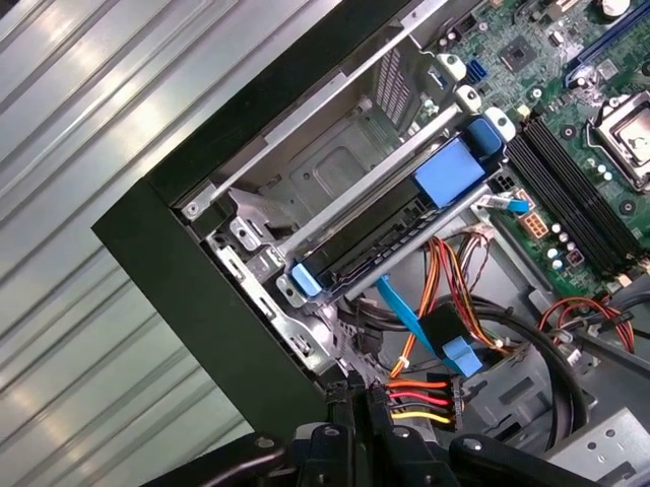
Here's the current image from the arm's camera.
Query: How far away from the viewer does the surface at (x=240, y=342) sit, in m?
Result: Depth: 0.184 meters.
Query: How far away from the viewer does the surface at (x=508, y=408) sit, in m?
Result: Depth: 0.291 meters.
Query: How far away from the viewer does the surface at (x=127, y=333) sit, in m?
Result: Depth: 0.375 meters.
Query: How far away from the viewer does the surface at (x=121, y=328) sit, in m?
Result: Depth: 0.375 meters.
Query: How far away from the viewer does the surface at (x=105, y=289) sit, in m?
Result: Depth: 0.374 meters.
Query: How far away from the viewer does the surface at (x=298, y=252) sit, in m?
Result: Depth: 0.202 meters.
